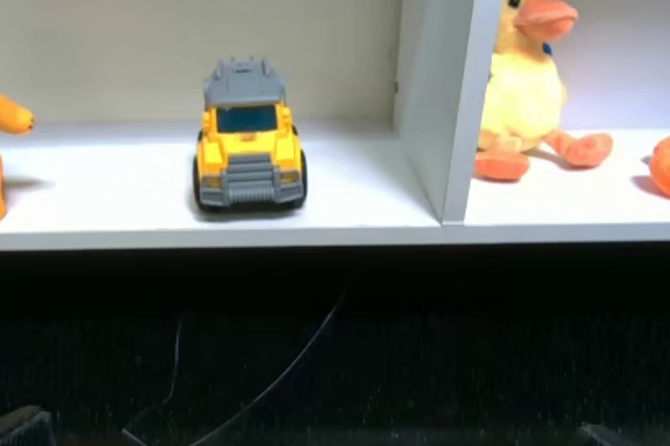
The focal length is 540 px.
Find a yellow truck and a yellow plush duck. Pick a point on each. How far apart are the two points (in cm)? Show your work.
Yellow truck: pixel (251, 169), depth ≈ 28.2 cm
Yellow plush duck: pixel (527, 96), depth ≈ 33.4 cm
Difference across the image ≈ 17.9 cm
Depth difference = 33.4 − 28.2 = 5.2 cm
Total distance = √(difference across the image² + depth difference²) = √(17.9² + 5.2²) = 18.6 cm
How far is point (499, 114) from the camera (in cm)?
34.0
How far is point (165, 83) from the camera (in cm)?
44.0
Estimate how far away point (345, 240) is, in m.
0.298
